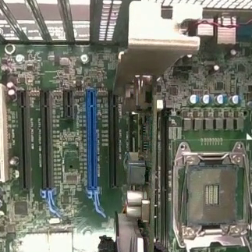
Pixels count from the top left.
For the empty CPU socket near (210, 190), the width is 0.079 metres.
